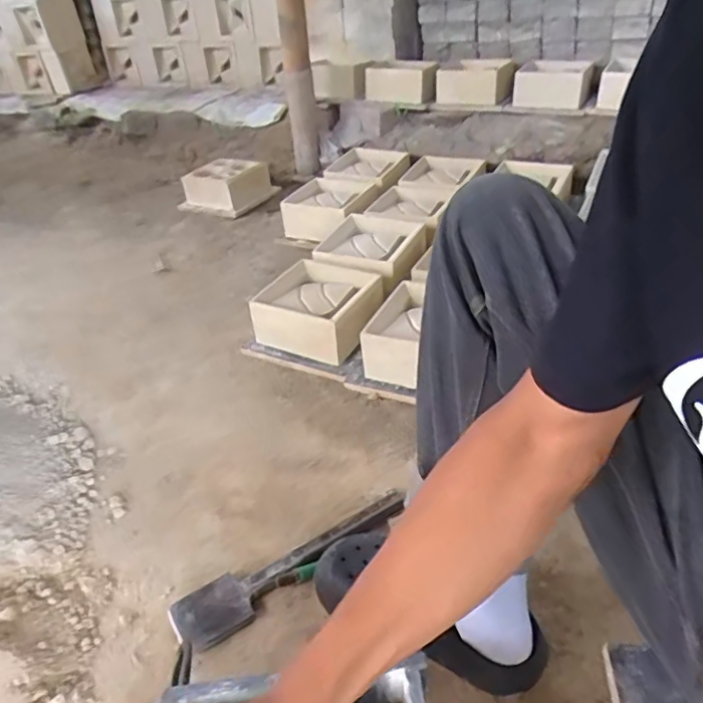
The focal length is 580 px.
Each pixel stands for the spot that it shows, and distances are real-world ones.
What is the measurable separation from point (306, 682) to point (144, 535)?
24.22 inches

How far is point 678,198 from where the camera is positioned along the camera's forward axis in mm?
255

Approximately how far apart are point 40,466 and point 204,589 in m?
0.385

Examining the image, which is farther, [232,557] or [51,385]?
[51,385]

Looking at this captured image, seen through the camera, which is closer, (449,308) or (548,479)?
(548,479)

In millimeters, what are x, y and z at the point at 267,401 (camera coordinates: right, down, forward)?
(-160, 95, 1111)

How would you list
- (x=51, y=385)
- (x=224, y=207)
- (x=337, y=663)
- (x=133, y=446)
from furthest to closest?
(x=224, y=207)
(x=51, y=385)
(x=133, y=446)
(x=337, y=663)

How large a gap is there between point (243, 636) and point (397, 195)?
128.4cm

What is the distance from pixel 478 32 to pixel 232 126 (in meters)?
1.096

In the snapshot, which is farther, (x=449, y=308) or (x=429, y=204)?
(x=429, y=204)

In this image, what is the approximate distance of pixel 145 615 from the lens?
0.747 metres

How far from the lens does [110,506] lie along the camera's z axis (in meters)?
0.909

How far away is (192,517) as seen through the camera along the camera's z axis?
88.5 centimetres

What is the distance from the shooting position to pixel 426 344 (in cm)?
60.0

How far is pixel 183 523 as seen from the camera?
878 mm

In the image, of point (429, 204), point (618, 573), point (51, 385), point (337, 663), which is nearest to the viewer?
point (337, 663)

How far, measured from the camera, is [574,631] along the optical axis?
689 mm

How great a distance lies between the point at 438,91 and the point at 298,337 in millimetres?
1349

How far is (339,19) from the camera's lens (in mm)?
2447

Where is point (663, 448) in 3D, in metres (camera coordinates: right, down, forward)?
(0.227, 0.071, 0.424)

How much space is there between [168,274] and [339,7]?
5.413ft

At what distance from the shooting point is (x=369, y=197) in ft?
5.597

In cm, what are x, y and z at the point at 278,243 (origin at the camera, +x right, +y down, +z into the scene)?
(-21.1, -31.2, 168.2)
